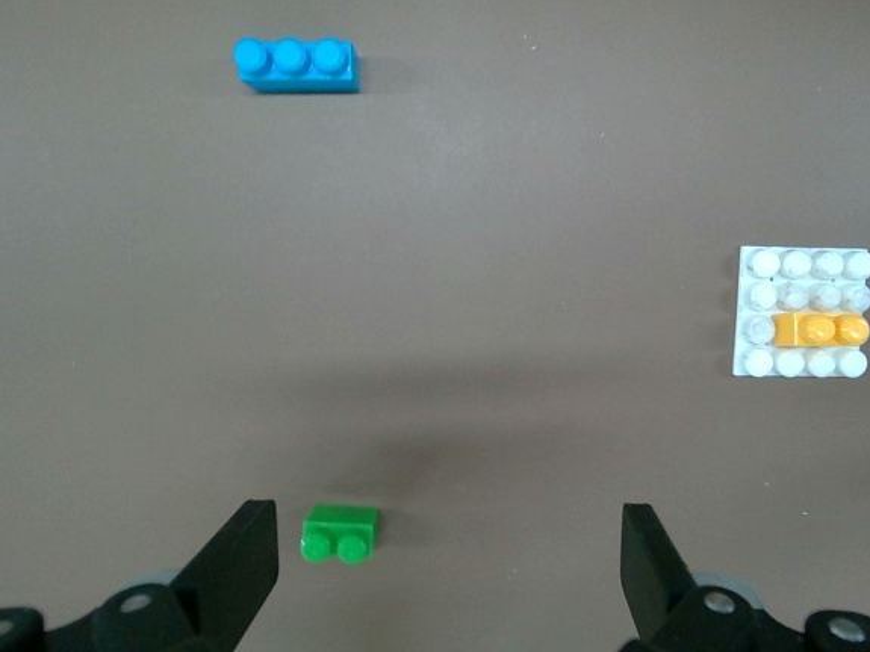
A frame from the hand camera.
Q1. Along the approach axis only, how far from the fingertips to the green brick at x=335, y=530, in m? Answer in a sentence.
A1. The forward offset of the green brick at x=335, y=530 from the gripper's fingertips along the gripper's axis is 0.356 metres.

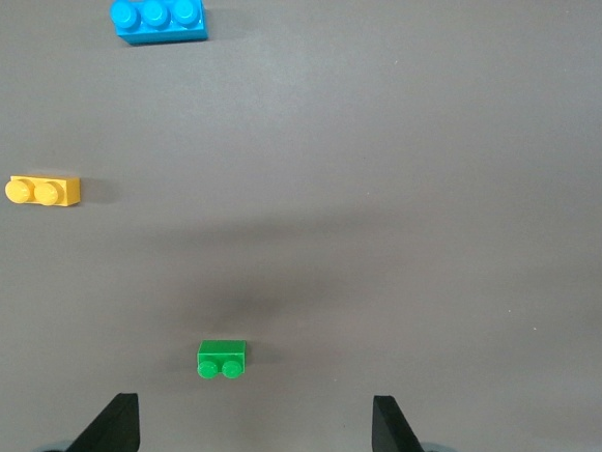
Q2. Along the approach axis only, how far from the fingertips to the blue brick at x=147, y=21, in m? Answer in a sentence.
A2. The forward offset of the blue brick at x=147, y=21 from the gripper's fingertips along the gripper's axis is 0.278 metres.

